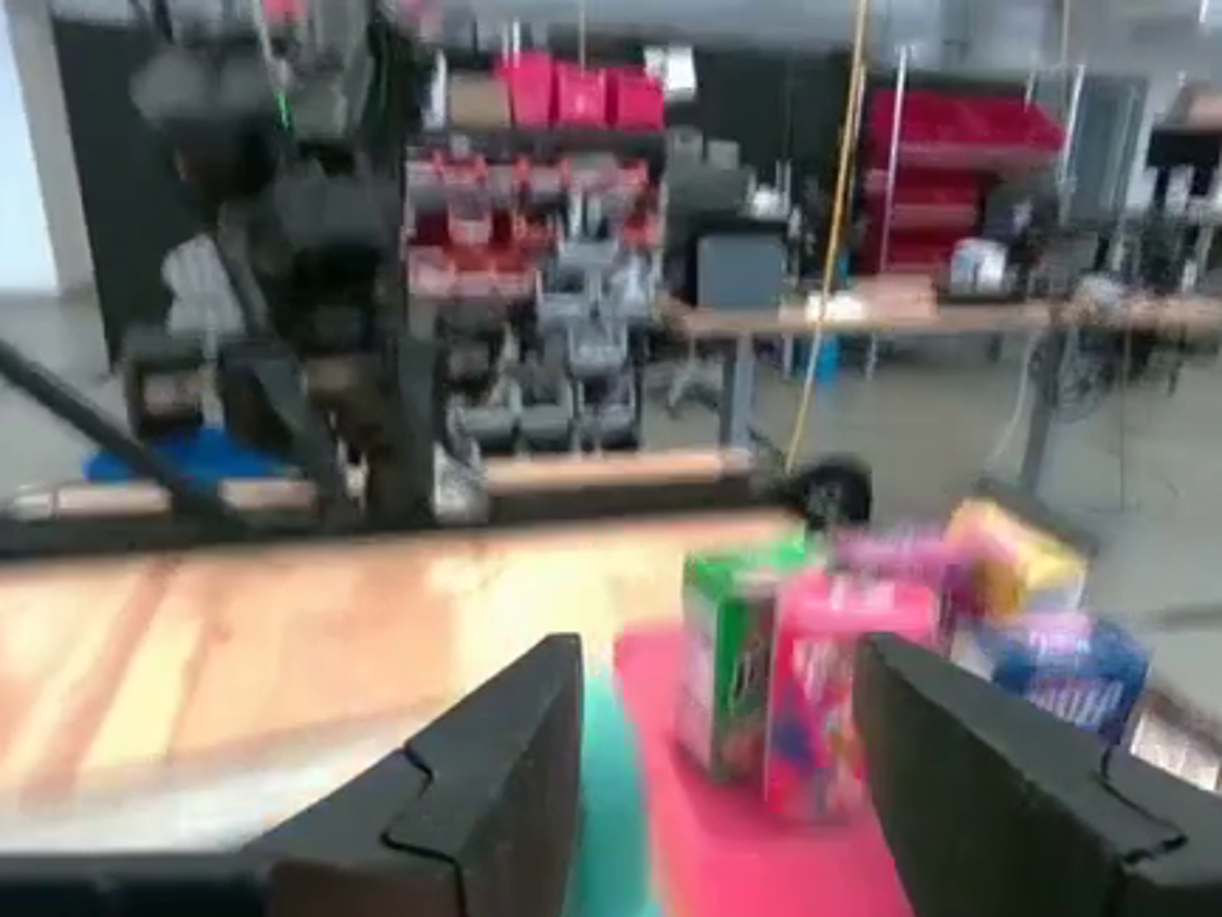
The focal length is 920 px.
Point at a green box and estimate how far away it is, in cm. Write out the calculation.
Pixel: (732, 577)
Edge pixels: (697, 759), (754, 549)
Apparent size = sqrt((754 - 697)^2 + (759 - 549)^2) = 218 px
Physical size ≈ 11.6 cm
Depth = focal length * physical size / apparent size = 920 * 11.6 / 218 = 49.0 cm
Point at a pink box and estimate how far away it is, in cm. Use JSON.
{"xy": [783, 890], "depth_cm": 40.5}
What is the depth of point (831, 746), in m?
0.434
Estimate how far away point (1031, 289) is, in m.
2.680
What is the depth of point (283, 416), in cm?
41.0
